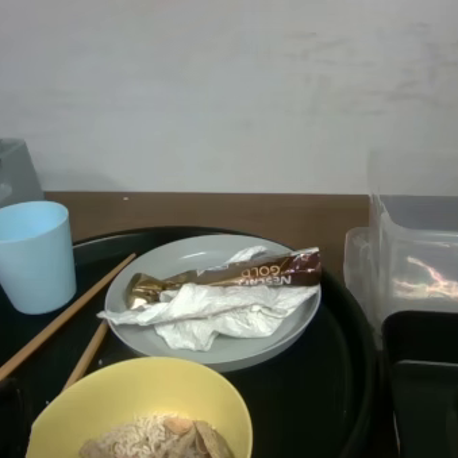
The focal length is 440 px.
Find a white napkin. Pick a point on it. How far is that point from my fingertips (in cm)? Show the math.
Where the fingertips would meet: at (235, 403), depth: about 9.5 cm
White napkin: at (203, 311), depth: about 35.1 cm
Ahead = object depth - fingertip depth = 35.1 - 9.5 = 25.6 cm
Right of the fingertips: about -2.6 cm
Down from the fingertips: about 2.1 cm
Total distance = sqrt(ahead^2 + right^2 + down^2) = sqrt(25.6^2 + (-2.6)^2 + 2.1^2) = 25.8 cm
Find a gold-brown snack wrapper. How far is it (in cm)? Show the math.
Pixel: (289, 269)
Edge pixels: (126, 293), (320, 265)
Size in pixels = sqrt((320 - 126)^2 + (293 - 265)^2) = 196 px
Physical size: about 17.0 cm
Depth = focal length * physical size / size in pixels = 440 * 17.0 / 196 = 38.2 cm
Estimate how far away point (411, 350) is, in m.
0.326
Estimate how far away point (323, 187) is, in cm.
62.0
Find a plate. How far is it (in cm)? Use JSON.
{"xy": [200, 251], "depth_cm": 45.7}
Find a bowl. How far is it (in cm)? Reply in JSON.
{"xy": [139, 387], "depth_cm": 27.9}
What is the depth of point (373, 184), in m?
0.437
